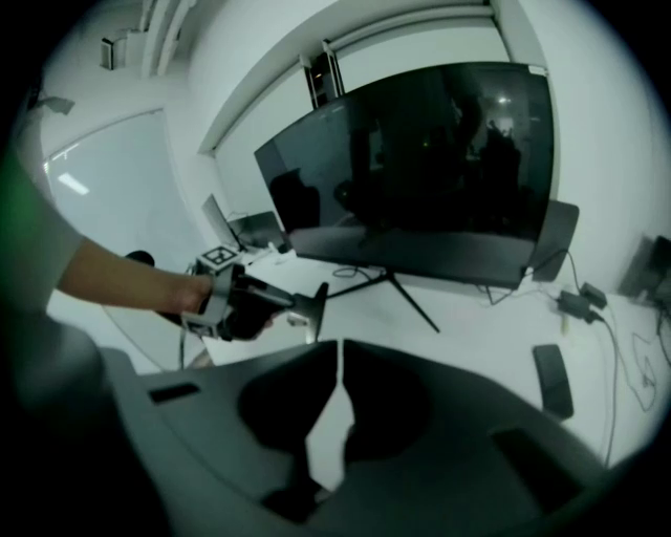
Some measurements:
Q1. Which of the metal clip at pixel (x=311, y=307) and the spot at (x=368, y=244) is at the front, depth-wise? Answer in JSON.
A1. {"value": "metal clip at pixel (x=311, y=307)"}

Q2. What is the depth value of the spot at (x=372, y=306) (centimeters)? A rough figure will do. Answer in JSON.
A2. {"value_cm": 41}

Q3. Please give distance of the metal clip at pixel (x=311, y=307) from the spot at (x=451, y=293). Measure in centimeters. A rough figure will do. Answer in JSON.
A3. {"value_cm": 37}

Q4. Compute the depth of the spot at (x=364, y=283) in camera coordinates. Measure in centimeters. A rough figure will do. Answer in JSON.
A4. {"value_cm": 48}

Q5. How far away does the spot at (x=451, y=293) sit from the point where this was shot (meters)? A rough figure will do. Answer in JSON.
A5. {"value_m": 0.38}

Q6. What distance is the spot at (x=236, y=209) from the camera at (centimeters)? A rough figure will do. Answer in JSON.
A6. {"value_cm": 136}

